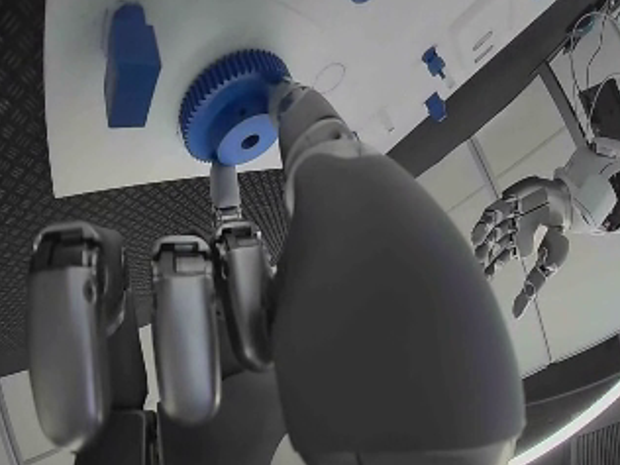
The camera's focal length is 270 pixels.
What would the small blue block at (132, 75) measure tip to tip?
Answer:
3.3 centimetres
which of the small blue block at (132, 75) and the blue gear at (222, 116) does the camera see from farther away
Answer:
the blue gear
